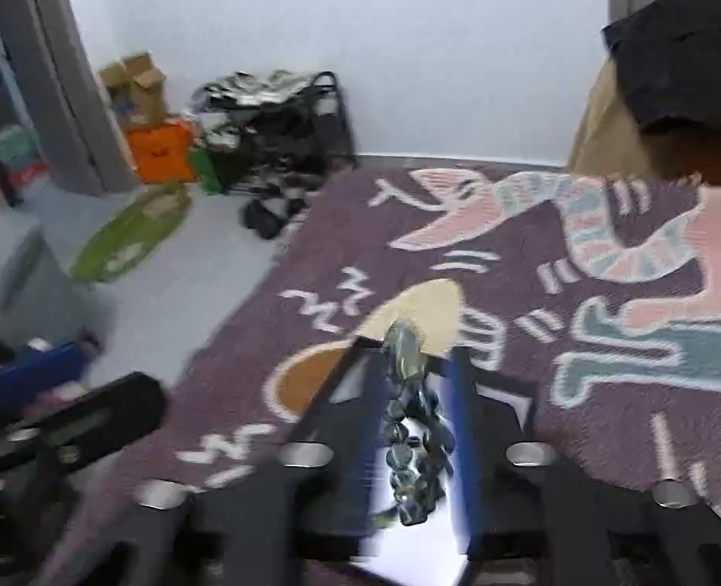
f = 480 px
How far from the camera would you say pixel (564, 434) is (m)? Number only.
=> 0.250
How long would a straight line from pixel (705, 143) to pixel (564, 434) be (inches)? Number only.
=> 17.0
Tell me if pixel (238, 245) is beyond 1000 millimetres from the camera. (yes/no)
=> yes
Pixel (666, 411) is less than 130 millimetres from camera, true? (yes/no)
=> no
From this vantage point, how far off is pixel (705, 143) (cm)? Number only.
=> 43.8
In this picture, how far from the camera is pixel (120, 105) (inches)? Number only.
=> 84.7
